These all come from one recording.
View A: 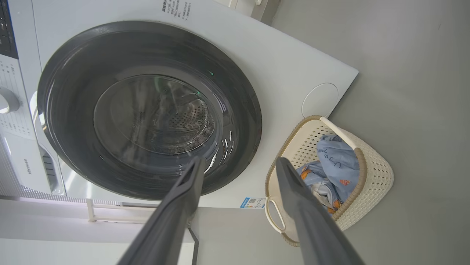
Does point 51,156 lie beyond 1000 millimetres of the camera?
nope
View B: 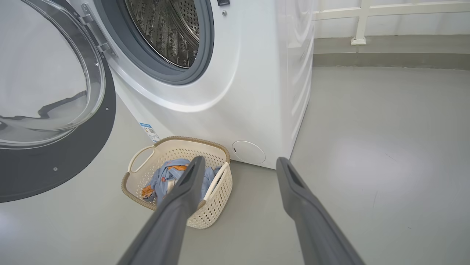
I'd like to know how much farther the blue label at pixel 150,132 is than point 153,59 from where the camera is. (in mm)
204
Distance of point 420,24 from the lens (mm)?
891
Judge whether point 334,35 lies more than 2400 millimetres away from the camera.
nope
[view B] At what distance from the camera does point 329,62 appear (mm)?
966
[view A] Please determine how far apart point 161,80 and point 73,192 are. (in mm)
435
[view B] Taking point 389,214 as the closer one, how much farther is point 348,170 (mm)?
107
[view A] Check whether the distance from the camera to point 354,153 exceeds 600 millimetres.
nope
